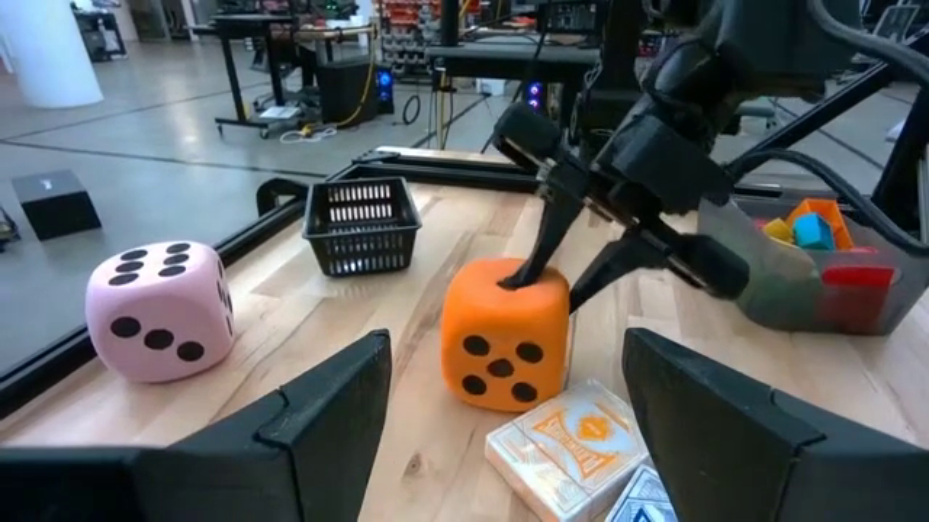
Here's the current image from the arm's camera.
Q: If this photo were printed on thin paper and held up to a light, would the pink die at (160, 303) look to the right or left of the orange-white card pack at (566, 454) when seen from the back?
A: right
Q: To crop this photo so the pink die at (160, 303) is cut out but the orange-white card pack at (566, 454) stays in, which side should be trimmed: right or left?
A: left
